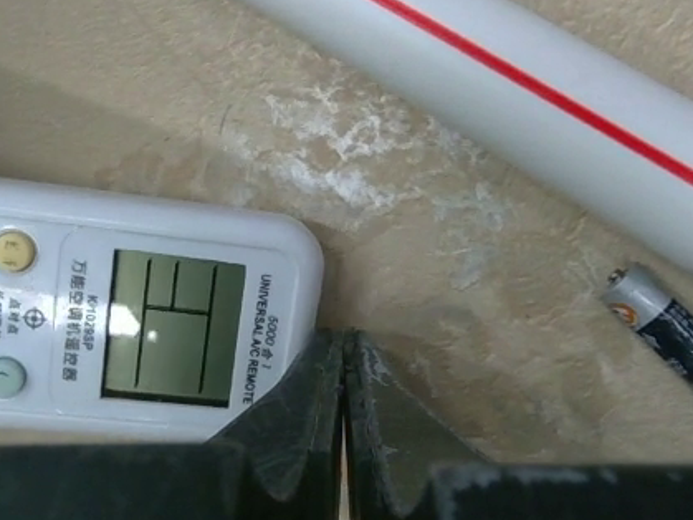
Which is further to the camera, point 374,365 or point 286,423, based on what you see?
point 374,365

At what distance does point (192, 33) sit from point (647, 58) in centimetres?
9.9

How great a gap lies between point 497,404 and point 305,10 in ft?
0.288

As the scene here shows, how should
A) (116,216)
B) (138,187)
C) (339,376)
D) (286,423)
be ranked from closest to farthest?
1. (286,423)
2. (339,376)
3. (116,216)
4. (138,187)

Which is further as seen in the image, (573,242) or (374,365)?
(573,242)

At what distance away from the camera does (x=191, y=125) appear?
166mm

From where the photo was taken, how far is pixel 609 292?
135 millimetres

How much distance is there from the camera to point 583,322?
144mm

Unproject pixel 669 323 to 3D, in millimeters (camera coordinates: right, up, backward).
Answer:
(59, -12, -131)

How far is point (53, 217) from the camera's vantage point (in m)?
0.134

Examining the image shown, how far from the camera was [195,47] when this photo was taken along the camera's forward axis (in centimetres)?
16.3

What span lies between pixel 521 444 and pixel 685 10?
0.301 ft

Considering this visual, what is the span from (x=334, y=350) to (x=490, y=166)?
0.052 metres

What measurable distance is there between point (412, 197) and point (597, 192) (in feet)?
0.140

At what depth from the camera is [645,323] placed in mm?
133

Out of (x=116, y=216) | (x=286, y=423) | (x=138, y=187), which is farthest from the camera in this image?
(x=138, y=187)

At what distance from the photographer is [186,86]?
0.165m

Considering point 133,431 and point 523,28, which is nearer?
point 523,28

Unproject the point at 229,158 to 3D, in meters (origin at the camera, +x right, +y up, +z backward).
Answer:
(-0.027, 0.023, -0.163)

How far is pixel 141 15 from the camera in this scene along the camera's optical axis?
0.547 ft

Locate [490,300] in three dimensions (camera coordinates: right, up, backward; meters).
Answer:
(0.030, -0.008, -0.149)

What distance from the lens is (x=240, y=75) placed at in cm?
16.1
